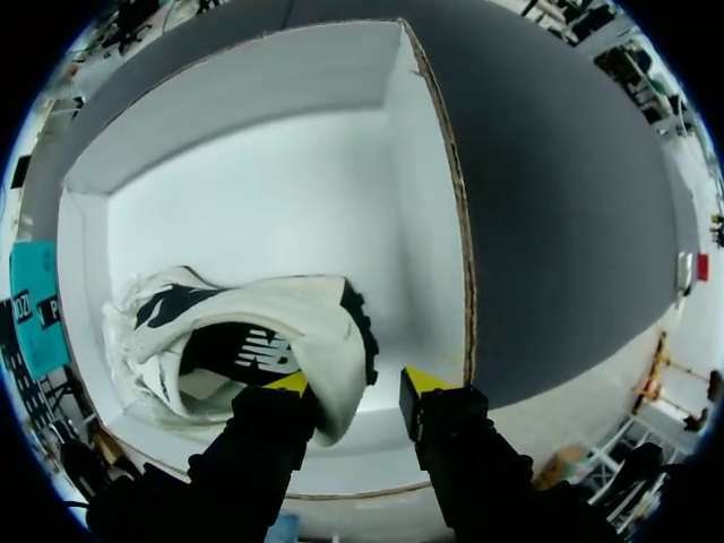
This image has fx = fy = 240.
Is the surface at (403, 287) in excess of 45 cm from the lens? Yes or no?
no
How far off is the surface at (275, 269) from whoever took this picture? Reply in plain English.
From the lens, the surface at (275, 269) is about 18.7 cm away.
How far apart are the surface at (401, 235) and the surface at (474, 95) in real space, point to point? Reply in plain English.
From the surface at (401, 235) to the surface at (474, 95) it is 18.7 cm.
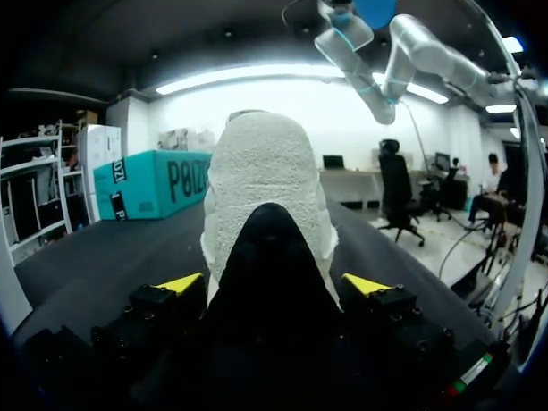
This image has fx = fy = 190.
Is the surface at (378, 205) in excess of 700 cm from the lens? Yes or no?
no
How far off is the surface at (274, 84) from whoever took this picture? Reply in plain English.
From the lens, the surface at (274, 84) is about 286.3 cm away.
How far apart are the surface at (156, 236) and the surface at (282, 81) in real space, point to point? Reply in plain English.
From the surface at (156, 236) to the surface at (282, 81) it is 344.5 cm.
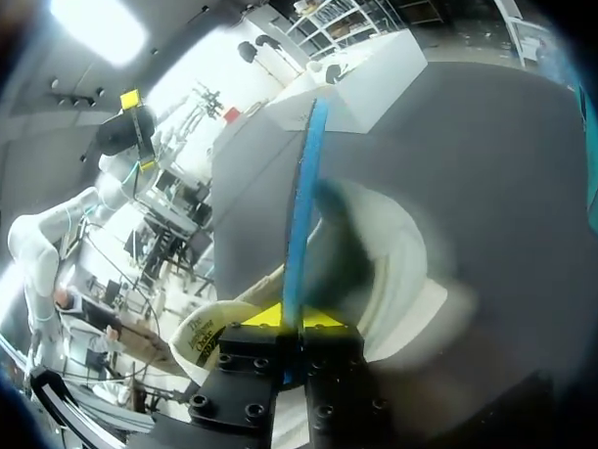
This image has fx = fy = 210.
Is the surface at (214, 170) in excess of 300 cm from the lens? Yes or no?
no
How far off is the surface at (330, 331) from whoever took this picture? Reply in plain English.
From the lens, the surface at (330, 331) is about 7.7 cm away.
How far apart are the surface at (204, 161) and the surface at (414, 379) in real space, point to point? Reply in plain English.
From the surface at (204, 161) to the surface at (414, 379) it is 449.1 cm.
